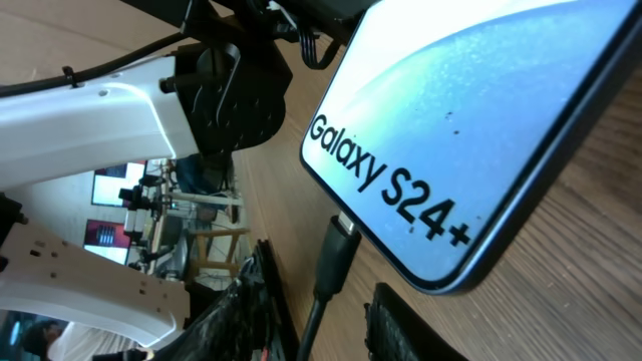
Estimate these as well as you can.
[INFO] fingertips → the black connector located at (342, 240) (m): 0.019
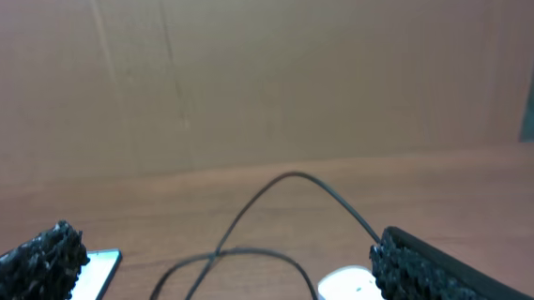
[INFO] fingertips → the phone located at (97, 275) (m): 0.404
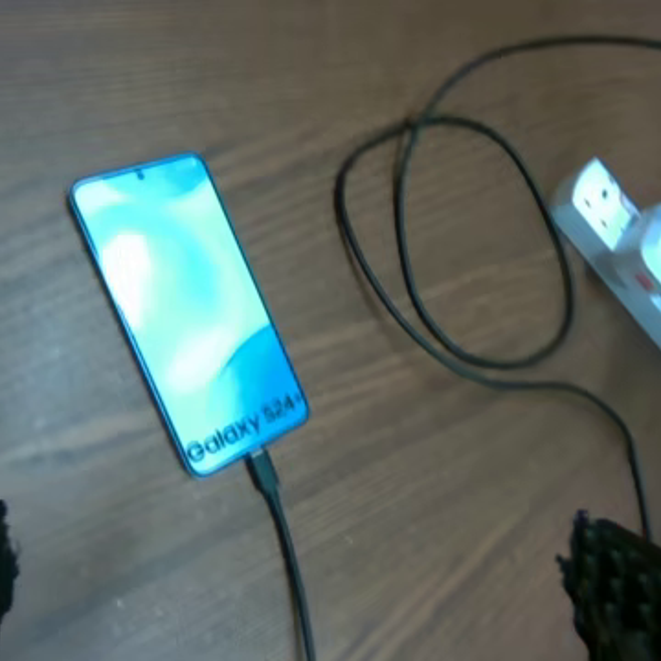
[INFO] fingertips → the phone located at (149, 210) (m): 0.239
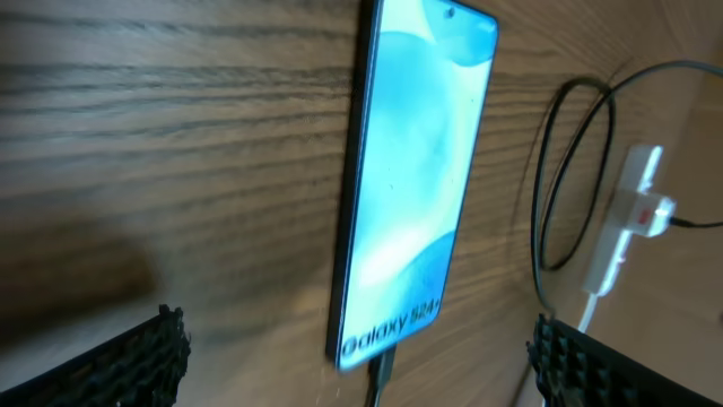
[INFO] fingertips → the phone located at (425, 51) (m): 0.102
